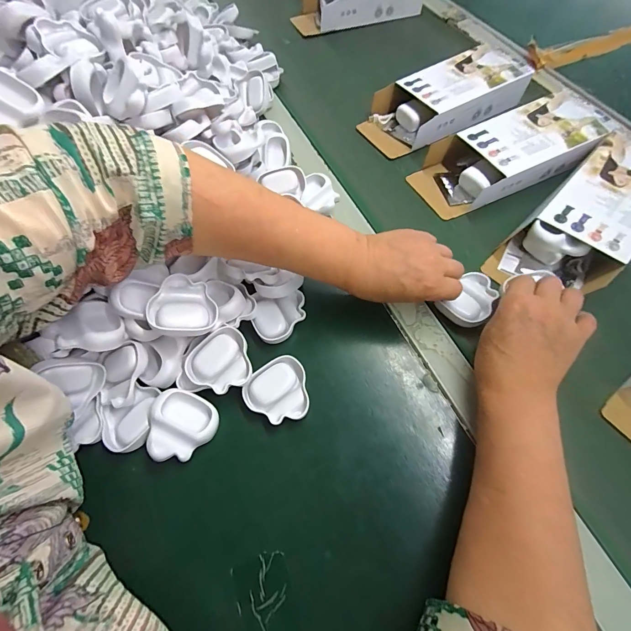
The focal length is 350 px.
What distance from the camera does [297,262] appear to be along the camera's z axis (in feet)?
1.044

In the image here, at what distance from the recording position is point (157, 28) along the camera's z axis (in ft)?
1.510

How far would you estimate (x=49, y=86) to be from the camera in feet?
1.159

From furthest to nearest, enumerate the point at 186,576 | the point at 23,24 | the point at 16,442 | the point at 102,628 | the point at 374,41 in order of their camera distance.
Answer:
the point at 374,41
the point at 23,24
the point at 186,576
the point at 16,442
the point at 102,628

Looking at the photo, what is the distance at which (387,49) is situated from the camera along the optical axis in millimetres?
651

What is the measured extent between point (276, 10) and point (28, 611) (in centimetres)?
98.6

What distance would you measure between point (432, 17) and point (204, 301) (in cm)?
73.5

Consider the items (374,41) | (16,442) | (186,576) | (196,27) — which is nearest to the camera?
(16,442)

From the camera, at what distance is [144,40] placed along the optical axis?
45.1 centimetres

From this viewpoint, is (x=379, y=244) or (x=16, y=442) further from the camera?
(x=379, y=244)

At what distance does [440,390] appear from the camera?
1.139 feet

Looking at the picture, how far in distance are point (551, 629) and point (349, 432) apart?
18.0cm

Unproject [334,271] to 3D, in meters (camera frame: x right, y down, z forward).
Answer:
(0.018, -0.041, 0.325)

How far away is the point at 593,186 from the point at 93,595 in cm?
58.1

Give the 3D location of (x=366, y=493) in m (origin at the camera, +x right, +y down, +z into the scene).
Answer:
(0.046, 0.158, 0.311)

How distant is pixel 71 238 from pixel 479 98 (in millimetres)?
533

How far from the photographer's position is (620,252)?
0.354 metres

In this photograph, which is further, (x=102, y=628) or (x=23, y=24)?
(x=23, y=24)

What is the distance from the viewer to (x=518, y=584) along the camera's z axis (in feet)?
0.720

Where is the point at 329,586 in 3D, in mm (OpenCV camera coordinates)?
(12, 217, 280)

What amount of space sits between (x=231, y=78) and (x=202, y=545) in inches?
23.96

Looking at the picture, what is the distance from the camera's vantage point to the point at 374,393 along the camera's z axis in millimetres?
348

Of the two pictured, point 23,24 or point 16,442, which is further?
point 23,24
